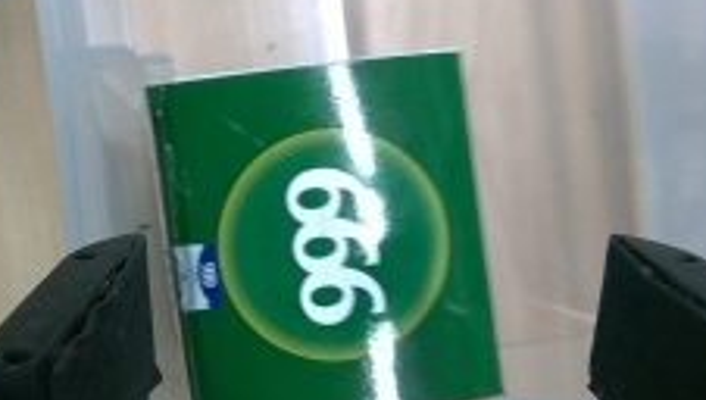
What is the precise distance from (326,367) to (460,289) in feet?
0.122

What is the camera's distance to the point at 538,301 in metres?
0.251

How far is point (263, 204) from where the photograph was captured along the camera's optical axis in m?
0.156

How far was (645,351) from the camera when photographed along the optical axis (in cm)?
8.9

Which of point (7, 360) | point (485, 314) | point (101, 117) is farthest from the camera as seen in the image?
point (485, 314)

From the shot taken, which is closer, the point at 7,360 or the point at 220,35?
the point at 7,360

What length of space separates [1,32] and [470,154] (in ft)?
0.529

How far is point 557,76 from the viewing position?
256mm

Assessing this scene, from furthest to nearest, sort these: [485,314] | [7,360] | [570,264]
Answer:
[570,264], [485,314], [7,360]

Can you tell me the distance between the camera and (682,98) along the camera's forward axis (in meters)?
0.266

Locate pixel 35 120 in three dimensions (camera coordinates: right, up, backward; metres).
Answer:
(-0.106, 0.027, -0.222)

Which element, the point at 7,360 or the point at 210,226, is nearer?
the point at 7,360

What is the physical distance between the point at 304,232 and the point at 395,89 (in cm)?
4.0

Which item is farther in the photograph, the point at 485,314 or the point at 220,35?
the point at 220,35

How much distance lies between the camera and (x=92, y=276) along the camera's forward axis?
8.3 cm

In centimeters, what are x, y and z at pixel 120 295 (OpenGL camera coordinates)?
(-2.9, -1.2, -8.4)

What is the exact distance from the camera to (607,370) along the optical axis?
0.098 m

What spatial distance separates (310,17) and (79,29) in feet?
0.369

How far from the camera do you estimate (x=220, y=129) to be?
0.155 metres

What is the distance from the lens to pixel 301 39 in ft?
0.784

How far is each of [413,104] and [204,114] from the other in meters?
0.049

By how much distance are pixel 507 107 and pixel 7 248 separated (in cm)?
18.1

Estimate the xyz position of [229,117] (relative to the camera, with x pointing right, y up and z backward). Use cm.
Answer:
(-2.9, 1.9, -15.6)
